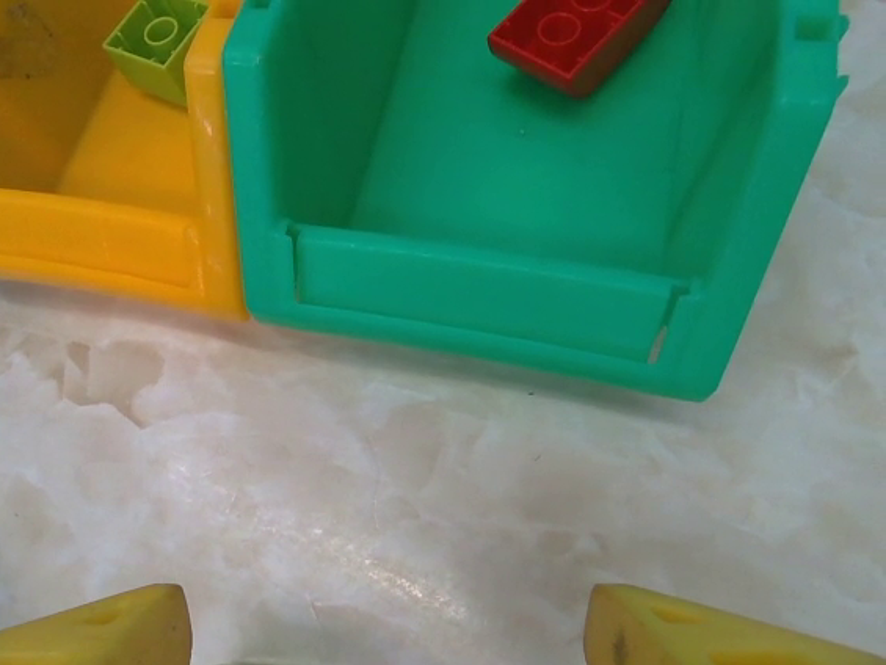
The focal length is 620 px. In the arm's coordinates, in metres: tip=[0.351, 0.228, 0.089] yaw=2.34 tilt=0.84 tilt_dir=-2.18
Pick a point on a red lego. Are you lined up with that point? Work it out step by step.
Red lego: pixel (570, 43)
Going straight down, the gripper lands at: (446, 618)
Error right in the image ≈ 0.048 m
Error up in the image ≈ 0.163 m
Image right, in the arm's axes = (cos(yaw), sin(yaw)) = (cos(2.34), sin(2.34)) = (-0.696, 0.718)
Image up, in the arm's axes = (-sin(yaw), cos(yaw)) = (-0.718, -0.696)
Move = error right * image right + error up * image up = 0.048 * (-0.696, 0.718) + 0.163 * (-0.718, -0.696) = (-0.150, -0.079) m
Target = tip + move = (0.351, 0.228) + (-0.150, -0.079) = (0.201, 0.149) m
Distance to move = sqrt((-0.150)^2 + (-0.079)^2) = 0.170 m
Lined up (within 0.02 m)? 0.170 >= 0.02, so no
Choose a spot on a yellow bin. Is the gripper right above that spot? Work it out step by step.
Yellow bin: pixel (33, 168)
Going straight down, the gripper lands at: (446, 618)
Error right in the image ≈ -0.143 m
Error up in the image ≈ 0.153 m
Image right, in the arm's axes = (cos(yaw), sin(yaw)) = (cos(2.34), sin(2.34)) = (-0.696, 0.718)
Image up, in the arm's axes = (-sin(yaw), cos(yaw)) = (-0.718, -0.696)
Move = error right * image right + error up * image up = -0.143 * (-0.696, 0.718) + 0.153 * (-0.718, -0.696) = (-0.010, -0.209) m
Target = tip + move = (0.351, 0.228) + (-0.010, -0.209) = (0.341, 0.019) m
Distance to move = sqrt((-0.010)^2 + (-0.209)^2) = 0.209 m
Lined up (within 0.02 m)? 0.209 >= 0.02, so no
